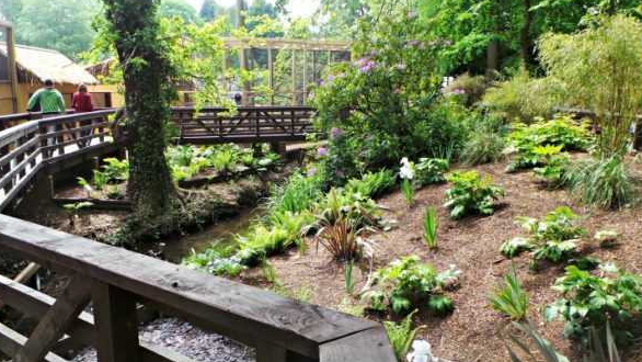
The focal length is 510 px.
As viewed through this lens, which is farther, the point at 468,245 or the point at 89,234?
the point at 89,234

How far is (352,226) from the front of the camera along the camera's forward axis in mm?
6017

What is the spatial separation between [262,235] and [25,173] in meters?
4.50

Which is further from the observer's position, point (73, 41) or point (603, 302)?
point (73, 41)

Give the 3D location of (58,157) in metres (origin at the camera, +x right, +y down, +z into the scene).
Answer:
(-5.25, -0.47, 10.09)

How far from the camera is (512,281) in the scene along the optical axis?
11.6 feet

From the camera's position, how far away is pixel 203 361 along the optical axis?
5323 millimetres

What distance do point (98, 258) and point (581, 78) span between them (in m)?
5.67

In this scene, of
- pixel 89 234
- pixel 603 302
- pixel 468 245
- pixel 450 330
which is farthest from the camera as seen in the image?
pixel 89 234

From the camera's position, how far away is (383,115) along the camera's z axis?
9.26 metres

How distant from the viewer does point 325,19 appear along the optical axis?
18.6 feet

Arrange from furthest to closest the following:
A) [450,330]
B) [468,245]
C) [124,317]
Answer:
[468,245], [450,330], [124,317]

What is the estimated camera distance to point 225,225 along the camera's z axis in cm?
1140

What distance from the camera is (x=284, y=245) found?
22.1 feet

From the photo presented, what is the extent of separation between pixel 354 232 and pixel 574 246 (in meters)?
2.57

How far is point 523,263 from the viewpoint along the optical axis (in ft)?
14.4

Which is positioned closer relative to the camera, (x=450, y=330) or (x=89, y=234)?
(x=450, y=330)

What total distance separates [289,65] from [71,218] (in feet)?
57.8

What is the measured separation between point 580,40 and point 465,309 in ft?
11.8

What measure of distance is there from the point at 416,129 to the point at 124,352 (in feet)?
25.4

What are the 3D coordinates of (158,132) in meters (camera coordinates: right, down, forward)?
(-3.41, -1.02, 10.62)

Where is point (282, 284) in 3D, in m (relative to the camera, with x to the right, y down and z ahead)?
(-0.41, 1.09, 5.40)

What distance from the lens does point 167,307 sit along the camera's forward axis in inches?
56.6
